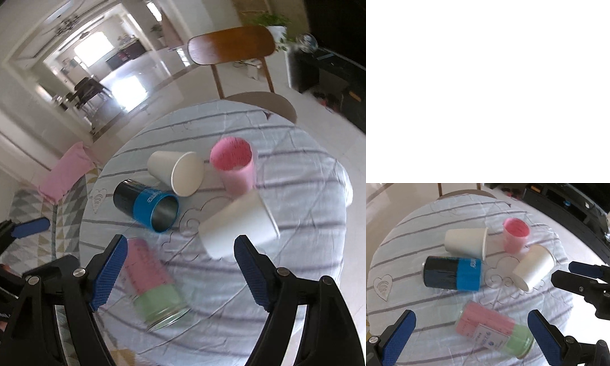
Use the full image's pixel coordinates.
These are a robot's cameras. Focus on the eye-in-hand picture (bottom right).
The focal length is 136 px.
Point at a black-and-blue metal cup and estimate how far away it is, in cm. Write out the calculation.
Position in the image: (453, 273)
Endpoints: (422, 271), (481, 275)
Size in pixels = √((481 - 422)² + (275 - 271)²) = 59 px
Actual size ≈ 10.7 cm
Depth = focal length × actual size / size in pixels = 136 × 10.7 / 59 = 24.7 cm
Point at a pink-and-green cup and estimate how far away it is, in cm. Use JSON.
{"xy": [494, 333], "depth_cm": 18.9}
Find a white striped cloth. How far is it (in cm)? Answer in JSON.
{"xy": [408, 250], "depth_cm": 31.9}
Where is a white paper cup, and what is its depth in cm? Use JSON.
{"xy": [466, 244], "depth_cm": 26.5}
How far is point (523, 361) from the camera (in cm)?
21.5
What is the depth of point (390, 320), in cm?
24.7
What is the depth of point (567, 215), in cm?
113.2
